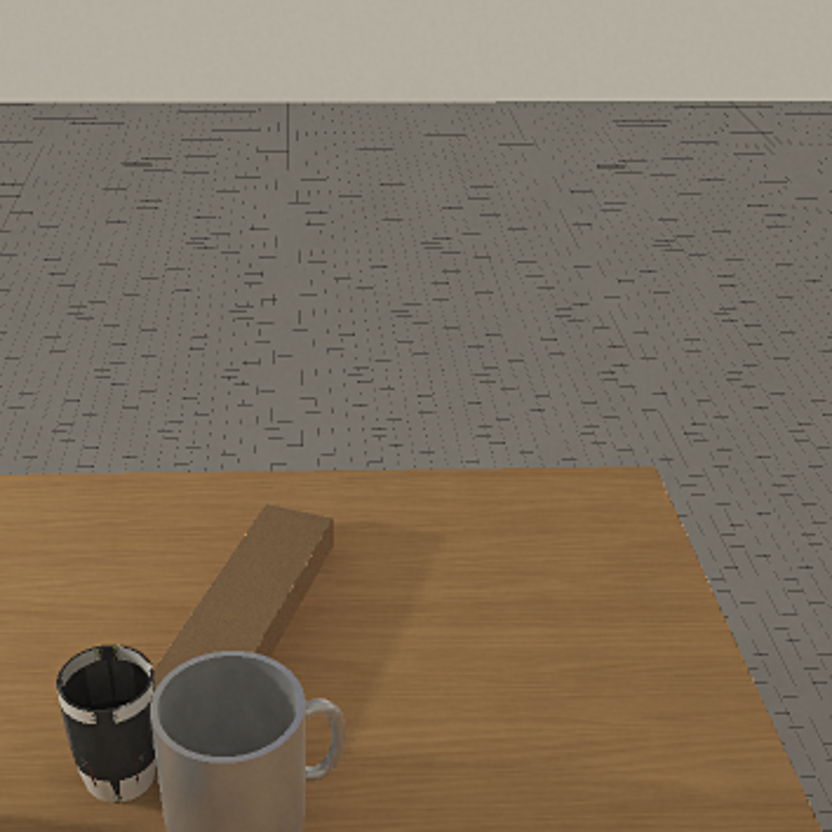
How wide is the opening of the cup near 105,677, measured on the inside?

5.9 cm

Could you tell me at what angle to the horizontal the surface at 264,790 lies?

90 deg

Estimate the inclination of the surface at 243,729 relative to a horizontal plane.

89 deg

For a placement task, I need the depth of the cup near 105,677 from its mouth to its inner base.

9.0 cm

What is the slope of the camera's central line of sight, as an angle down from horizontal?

31 deg

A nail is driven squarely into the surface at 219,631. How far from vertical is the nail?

0 deg

